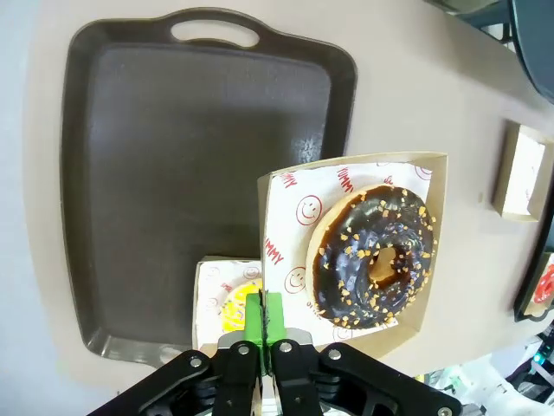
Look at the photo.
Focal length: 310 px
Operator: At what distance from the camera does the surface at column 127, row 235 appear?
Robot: The surface at column 127, row 235 sits about 32.1 cm away.
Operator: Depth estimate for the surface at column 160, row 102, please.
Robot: Approximately 28.8 cm.
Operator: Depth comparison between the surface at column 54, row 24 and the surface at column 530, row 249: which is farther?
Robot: It would be the surface at column 530, row 249.
